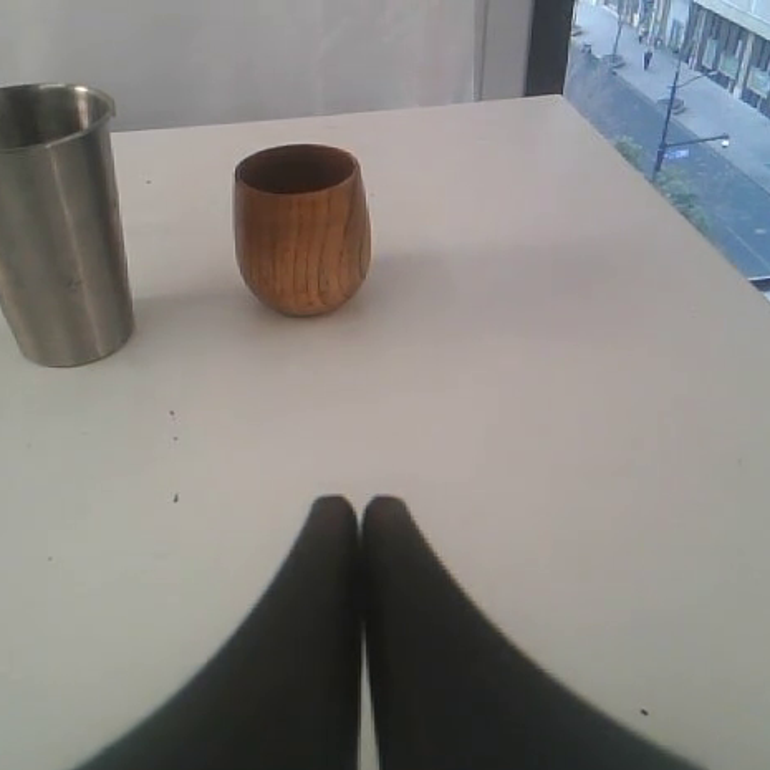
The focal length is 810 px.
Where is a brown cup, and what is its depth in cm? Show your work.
Position in the image: (300, 229)
Endpoints: (296, 144), (307, 317)
Size in pixels = √((307 - 296)² + (317 - 144)²) = 173 px
True size ≈ 9.7 cm
Depth = focal length · true size / size in pixels = 810 · 9.7 / 173 = 45.4 cm
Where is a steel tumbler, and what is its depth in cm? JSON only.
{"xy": [32, 226], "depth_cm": 38.2}
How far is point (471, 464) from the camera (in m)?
0.378
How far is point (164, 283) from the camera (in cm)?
51.8
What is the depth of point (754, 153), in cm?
206.0
